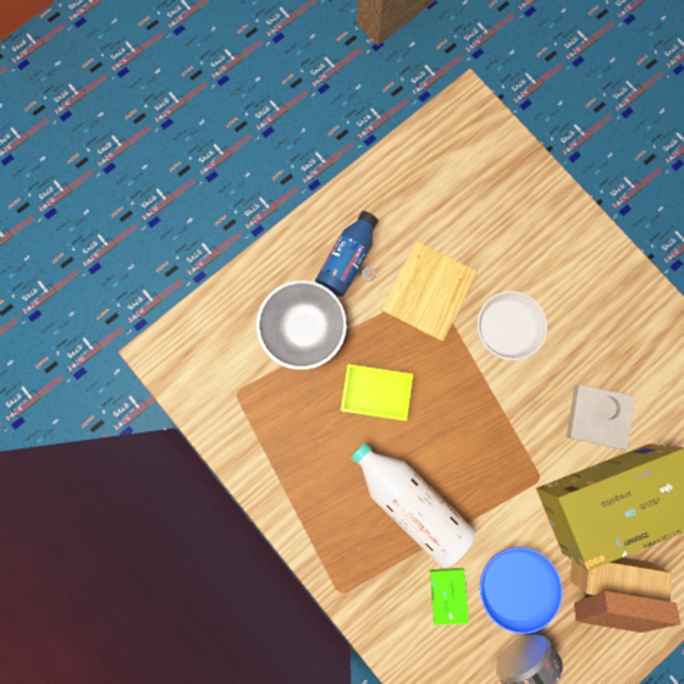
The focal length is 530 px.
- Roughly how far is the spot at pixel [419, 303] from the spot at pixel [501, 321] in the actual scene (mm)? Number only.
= 129
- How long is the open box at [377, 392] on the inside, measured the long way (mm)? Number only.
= 89
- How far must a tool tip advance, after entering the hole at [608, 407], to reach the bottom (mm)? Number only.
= 13
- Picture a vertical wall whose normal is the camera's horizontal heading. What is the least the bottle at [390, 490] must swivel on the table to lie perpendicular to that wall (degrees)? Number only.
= 46
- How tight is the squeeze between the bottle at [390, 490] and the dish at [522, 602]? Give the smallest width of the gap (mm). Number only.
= 50
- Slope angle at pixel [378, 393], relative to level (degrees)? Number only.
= 0
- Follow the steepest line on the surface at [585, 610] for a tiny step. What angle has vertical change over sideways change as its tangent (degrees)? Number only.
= 90
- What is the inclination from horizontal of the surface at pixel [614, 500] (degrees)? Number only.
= 0
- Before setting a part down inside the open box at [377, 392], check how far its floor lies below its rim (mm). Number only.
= 20
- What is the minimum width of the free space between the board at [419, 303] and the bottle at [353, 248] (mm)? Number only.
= 57
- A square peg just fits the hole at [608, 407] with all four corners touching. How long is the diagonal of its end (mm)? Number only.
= 35
